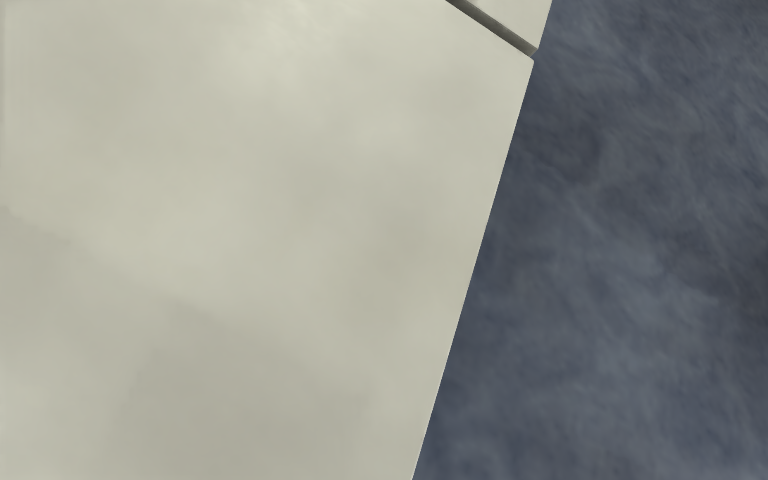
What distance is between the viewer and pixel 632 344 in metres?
1.76

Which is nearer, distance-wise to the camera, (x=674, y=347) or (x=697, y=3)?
(x=674, y=347)

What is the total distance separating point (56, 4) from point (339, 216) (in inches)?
11.47

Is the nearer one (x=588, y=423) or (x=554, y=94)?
(x=588, y=423)

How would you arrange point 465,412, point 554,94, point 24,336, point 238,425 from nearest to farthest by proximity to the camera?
point 24,336
point 238,425
point 465,412
point 554,94

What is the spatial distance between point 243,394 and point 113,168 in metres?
0.20

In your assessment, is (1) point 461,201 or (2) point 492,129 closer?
(1) point 461,201

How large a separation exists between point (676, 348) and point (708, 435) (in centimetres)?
21.4

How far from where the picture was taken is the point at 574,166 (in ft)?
6.30

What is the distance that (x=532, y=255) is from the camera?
5.668ft

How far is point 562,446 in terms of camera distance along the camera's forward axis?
1546 millimetres

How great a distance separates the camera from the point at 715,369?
6.076 ft

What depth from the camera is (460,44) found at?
811 mm

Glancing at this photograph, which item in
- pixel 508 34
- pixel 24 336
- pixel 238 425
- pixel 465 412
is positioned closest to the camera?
pixel 24 336

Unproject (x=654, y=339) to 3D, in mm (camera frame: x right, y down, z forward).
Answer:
(661, 243, 1797)

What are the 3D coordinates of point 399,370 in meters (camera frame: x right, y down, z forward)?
(0.013, 0.109, 0.612)

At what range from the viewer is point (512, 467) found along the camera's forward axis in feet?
4.83

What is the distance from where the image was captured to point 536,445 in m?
1.52

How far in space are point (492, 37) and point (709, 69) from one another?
1868mm

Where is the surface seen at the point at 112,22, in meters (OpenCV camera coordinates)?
(-0.230, -0.184, 0.623)

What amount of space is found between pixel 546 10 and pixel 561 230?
96.2cm

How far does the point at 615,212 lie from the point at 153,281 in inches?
62.22

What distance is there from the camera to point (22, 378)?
0.48 meters
